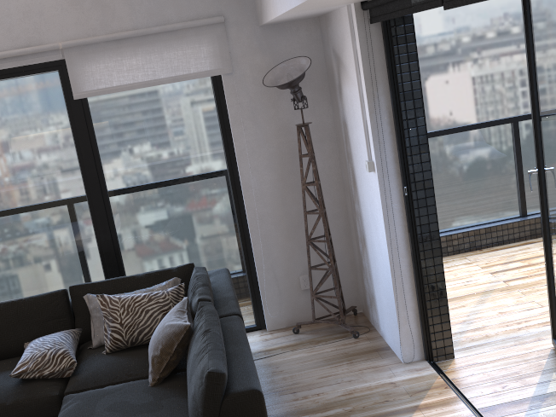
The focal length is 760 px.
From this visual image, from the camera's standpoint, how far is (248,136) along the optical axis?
503 centimetres

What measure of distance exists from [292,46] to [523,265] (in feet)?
8.28

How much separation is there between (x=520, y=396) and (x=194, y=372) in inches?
68.5

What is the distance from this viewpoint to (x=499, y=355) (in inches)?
172

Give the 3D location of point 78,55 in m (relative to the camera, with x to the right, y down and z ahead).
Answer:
(-1.25, -0.97, 4.79)

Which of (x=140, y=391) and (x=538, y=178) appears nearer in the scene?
(x=140, y=391)

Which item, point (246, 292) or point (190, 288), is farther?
point (246, 292)

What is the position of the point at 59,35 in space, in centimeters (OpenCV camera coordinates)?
(-137, -108, 476)

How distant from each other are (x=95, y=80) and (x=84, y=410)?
2188 mm

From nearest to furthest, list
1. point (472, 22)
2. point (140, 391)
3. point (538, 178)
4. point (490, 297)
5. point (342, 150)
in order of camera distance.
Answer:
point (140, 391)
point (538, 178)
point (342, 150)
point (490, 297)
point (472, 22)

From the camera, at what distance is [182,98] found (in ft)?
16.4

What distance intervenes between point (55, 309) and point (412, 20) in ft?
8.75

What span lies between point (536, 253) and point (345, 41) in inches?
110

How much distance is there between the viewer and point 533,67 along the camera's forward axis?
398 centimetres

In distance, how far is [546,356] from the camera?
14.0 feet

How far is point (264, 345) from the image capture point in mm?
5025

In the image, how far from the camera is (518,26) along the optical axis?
39450 mm

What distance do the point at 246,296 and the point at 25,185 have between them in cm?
166

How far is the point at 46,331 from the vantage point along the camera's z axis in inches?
178

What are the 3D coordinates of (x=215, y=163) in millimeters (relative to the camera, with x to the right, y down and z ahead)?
(-423, -305, 5118)

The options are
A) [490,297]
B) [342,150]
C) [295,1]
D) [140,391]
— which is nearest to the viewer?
[295,1]

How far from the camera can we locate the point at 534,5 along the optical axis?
373cm

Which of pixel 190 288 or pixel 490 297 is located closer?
pixel 190 288
